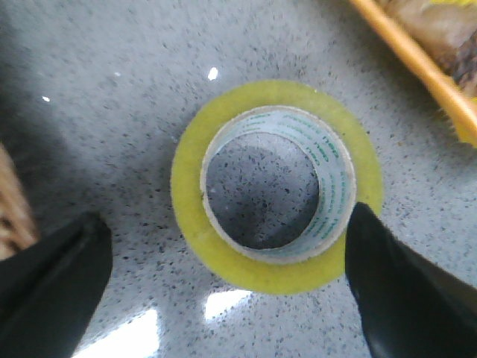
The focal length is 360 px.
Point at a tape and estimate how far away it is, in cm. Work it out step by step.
Position in the image: (288, 110)
Endpoints: (220, 275), (327, 95)
Apparent size = √((327 - 220)² + (275 - 95)²) = 209 px
Real size ≈ 10.9 cm
Depth = focal length × real size / apparent size = 360 × 10.9 / 209 = 18.8 cm
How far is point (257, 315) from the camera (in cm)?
22.0
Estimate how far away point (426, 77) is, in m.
0.188
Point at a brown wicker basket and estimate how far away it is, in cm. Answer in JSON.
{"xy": [19, 234], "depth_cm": 15.0}
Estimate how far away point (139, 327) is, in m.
0.211
